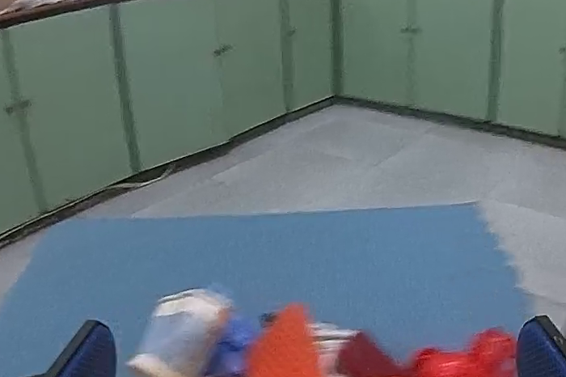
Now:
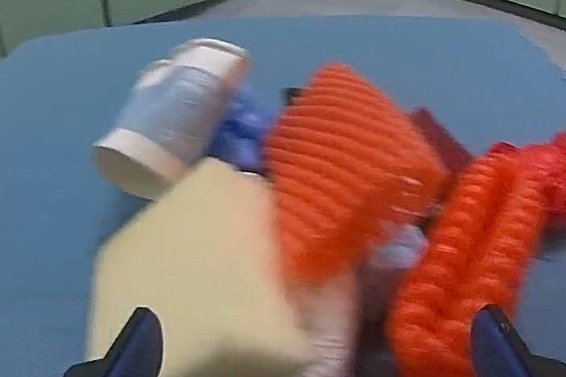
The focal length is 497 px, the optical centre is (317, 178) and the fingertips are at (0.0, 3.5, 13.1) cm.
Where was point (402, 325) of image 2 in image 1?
out of view
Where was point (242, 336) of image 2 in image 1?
out of view
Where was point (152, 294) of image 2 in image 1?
out of view
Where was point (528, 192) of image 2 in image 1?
out of view
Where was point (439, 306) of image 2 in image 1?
out of view
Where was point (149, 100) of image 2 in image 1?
[163, 334]
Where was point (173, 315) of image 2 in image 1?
out of view
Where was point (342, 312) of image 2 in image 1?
out of view
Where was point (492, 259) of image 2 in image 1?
out of view
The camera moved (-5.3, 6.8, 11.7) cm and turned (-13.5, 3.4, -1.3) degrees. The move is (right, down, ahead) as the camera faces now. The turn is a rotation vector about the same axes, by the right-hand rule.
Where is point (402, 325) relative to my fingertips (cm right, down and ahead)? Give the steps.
In image 1: out of view, so can't triangulate
Depth ≈ 15.3 cm
Right of the camera ≈ 2.7 cm
Down from the camera ≈ 4.7 cm
Offset = (right, down, depth) - fingertips = (2.7, 4.7, 15.3) - (0.0, 3.5, 13.1) = (2.7, 1.2, 2.2) cm
Between the fingers? no
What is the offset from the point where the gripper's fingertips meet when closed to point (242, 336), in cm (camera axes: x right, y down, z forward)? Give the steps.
In image 1: out of view, so can't triangulate
Depth ≈ 14.2 cm
Right of the camera ≈ -2.2 cm
Down from the camera ≈ 4.7 cm
Offset = (right, down, depth) - fingertips = (-2.2, 4.7, 14.2) - (0.0, 3.5, 13.1) = (-2.2, 1.2, 1.1) cm
Between the fingers? maybe
